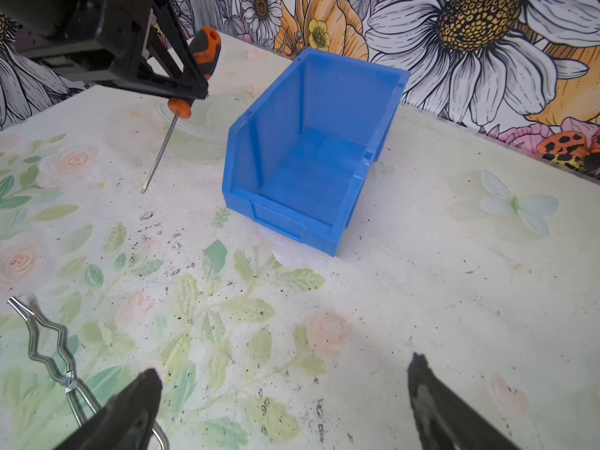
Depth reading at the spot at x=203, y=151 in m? 0.420
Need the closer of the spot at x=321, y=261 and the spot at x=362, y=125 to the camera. spot at x=321, y=261
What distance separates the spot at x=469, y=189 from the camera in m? 0.393
